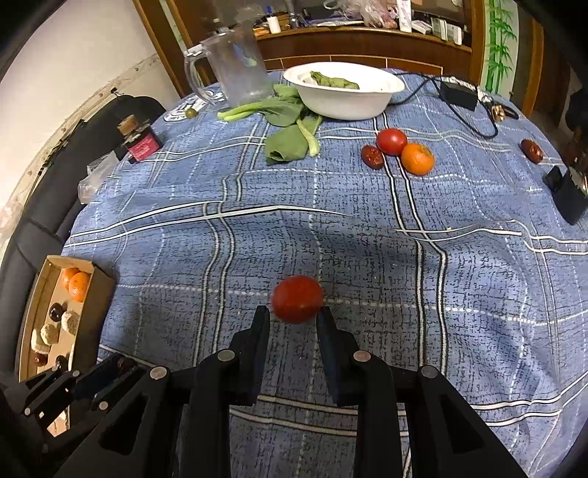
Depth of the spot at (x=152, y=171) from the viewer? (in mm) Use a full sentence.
Along the camera's viewing axis, the spot at (x=152, y=171) is 276 mm out.
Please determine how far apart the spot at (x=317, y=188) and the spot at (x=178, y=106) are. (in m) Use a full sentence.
In the real scene, the spot at (x=317, y=188) and the spot at (x=178, y=106) are separated by 0.473 m, point to point.
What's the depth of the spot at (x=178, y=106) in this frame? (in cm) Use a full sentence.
The spot at (x=178, y=106) sits 41.0 cm from the camera.
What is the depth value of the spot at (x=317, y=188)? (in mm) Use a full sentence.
The spot at (x=317, y=188) sits 189 mm from the camera.
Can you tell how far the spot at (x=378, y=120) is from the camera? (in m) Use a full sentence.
Seen from the camera, the spot at (x=378, y=120) lies at a depth of 0.230 m.
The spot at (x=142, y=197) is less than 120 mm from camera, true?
no
